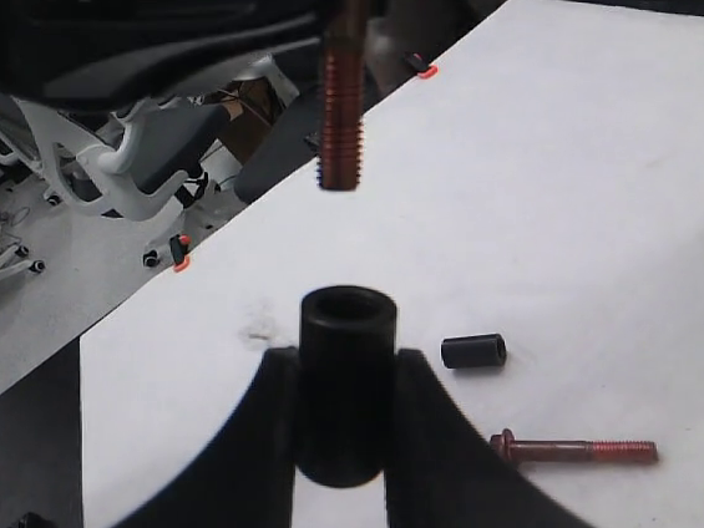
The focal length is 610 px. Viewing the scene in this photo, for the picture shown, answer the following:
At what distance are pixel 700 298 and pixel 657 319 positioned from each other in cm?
2.3

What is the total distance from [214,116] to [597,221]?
55.49 inches

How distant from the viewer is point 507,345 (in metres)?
0.351

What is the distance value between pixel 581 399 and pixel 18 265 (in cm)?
229.4

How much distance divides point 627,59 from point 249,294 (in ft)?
1.160

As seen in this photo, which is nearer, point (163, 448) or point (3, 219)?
point (163, 448)

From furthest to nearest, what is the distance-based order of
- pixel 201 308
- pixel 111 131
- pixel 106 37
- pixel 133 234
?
pixel 133 234
pixel 111 131
pixel 201 308
pixel 106 37

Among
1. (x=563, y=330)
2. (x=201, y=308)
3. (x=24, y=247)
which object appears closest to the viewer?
(x=563, y=330)

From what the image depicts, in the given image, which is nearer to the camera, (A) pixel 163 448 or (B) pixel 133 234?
(A) pixel 163 448

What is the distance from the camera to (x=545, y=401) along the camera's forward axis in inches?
12.47

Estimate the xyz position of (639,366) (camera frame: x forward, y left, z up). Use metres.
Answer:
(0.304, -0.140, -0.050)

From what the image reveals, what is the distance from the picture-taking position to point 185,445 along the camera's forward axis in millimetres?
427

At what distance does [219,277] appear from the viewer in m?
0.553

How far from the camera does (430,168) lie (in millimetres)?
505

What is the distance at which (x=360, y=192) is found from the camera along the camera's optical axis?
21.03 inches

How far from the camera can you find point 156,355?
517 millimetres

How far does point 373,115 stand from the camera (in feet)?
2.036

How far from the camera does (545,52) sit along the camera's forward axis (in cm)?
53.9

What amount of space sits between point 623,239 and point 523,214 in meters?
0.072

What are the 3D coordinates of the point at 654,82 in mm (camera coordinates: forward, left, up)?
(440, -217, 130)

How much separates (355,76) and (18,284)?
8.056 ft

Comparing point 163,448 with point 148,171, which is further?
point 148,171

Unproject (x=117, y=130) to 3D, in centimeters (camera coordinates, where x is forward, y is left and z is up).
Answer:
(151.3, 58.8, 33.6)
